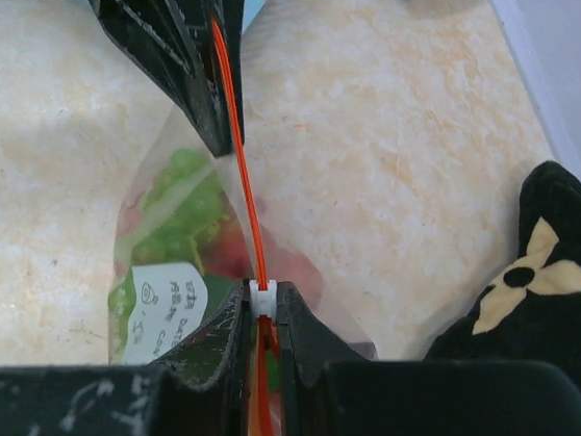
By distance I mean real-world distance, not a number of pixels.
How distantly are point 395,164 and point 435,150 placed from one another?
0.063 meters

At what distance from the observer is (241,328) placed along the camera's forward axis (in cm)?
9.7

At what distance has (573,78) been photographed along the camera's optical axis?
55.5 centimetres

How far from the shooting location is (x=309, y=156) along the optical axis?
1.449 ft

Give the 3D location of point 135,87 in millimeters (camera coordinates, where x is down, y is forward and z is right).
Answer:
(-127, 397, -151)

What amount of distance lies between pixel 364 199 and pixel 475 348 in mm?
183

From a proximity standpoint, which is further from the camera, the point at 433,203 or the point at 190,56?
the point at 433,203

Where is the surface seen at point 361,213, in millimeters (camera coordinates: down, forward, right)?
(-4, 447, 77)

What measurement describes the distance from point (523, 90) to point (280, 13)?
0.352 meters

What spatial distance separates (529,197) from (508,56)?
0.746ft

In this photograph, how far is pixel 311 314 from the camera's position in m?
0.103

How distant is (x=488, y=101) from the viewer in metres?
0.545

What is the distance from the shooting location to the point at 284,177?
427 millimetres

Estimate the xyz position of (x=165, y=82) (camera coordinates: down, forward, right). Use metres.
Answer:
(-0.061, 0.182, -0.056)

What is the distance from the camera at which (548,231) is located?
17.37 inches

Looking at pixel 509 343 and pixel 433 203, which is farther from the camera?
pixel 433 203

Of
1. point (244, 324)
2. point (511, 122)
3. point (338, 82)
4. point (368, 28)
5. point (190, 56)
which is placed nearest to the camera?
point (244, 324)

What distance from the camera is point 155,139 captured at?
1.286 ft

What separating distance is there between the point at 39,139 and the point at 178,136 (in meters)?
0.123

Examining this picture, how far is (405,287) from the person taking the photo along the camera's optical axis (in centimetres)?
44.6

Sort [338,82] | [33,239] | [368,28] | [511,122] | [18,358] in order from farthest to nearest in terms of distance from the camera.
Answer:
[511,122]
[368,28]
[338,82]
[33,239]
[18,358]

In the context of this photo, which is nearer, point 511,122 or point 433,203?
point 433,203
